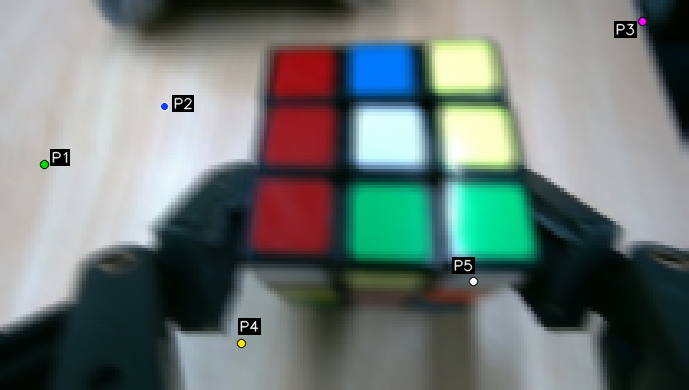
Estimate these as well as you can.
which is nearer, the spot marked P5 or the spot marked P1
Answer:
The spot marked P5
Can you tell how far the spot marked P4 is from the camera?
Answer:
Approximately 4.4 in
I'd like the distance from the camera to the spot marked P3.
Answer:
Approximately 6.4 in
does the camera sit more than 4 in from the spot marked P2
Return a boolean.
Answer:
True
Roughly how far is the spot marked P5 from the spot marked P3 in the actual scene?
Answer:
Approximately 7.0 in
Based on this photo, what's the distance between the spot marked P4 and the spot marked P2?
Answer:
Approximately 4.2 in
